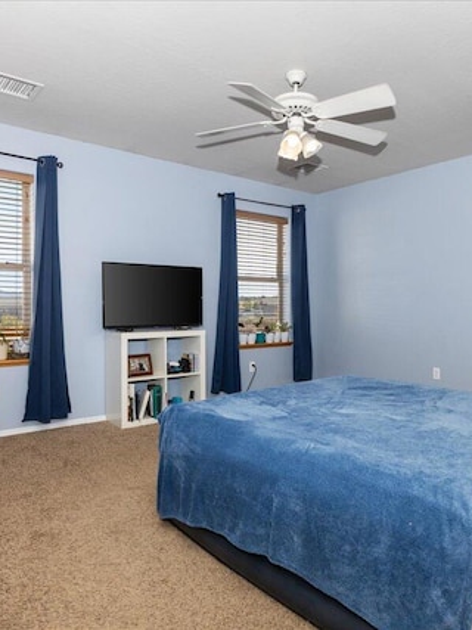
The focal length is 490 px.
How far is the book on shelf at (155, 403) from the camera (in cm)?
456.2
